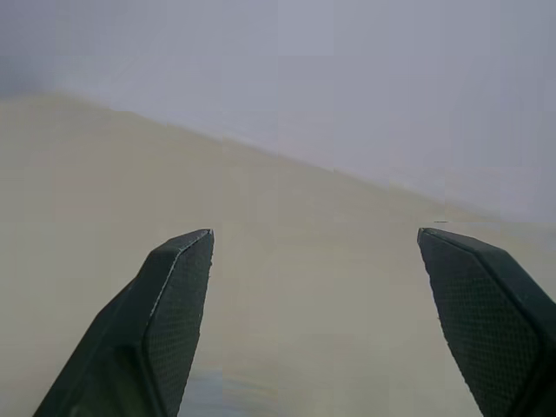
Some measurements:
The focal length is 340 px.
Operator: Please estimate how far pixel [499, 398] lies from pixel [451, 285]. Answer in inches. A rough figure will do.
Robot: ~1 in
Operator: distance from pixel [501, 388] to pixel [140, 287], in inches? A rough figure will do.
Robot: Just about 3 in.
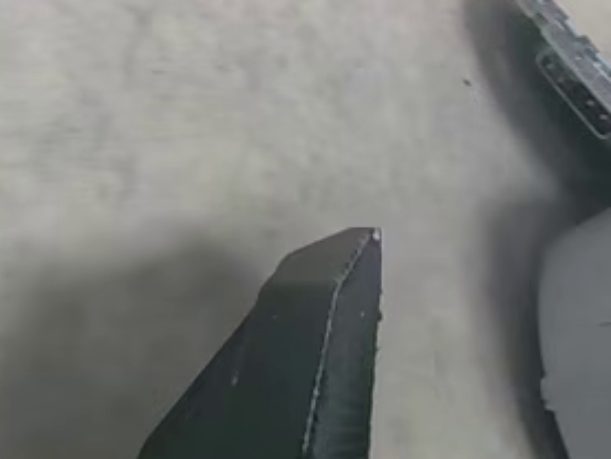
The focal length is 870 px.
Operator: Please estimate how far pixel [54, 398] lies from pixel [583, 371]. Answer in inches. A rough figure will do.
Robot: ~4 in
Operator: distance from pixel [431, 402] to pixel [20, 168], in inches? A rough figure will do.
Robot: Just about 3 in.
